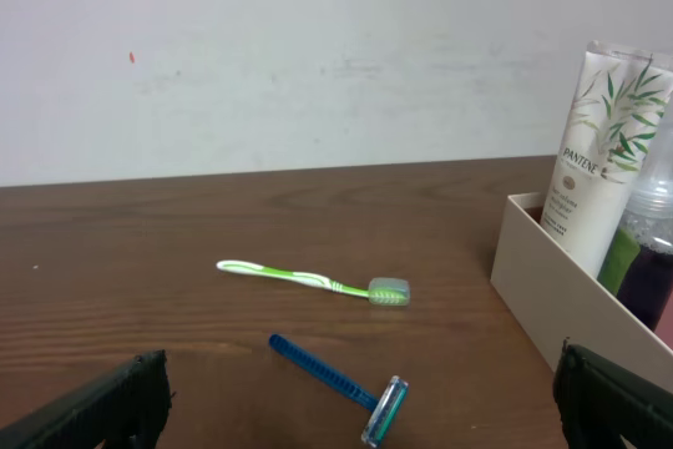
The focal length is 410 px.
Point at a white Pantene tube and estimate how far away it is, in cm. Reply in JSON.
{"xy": [630, 76], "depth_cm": 23.4}
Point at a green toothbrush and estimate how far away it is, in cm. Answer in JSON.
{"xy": [389, 291], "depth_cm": 35.5}
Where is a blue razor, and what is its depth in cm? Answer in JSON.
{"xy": [383, 407], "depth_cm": 25.8}
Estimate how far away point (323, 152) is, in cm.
60.5
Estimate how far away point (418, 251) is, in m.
0.43
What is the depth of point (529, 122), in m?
0.62
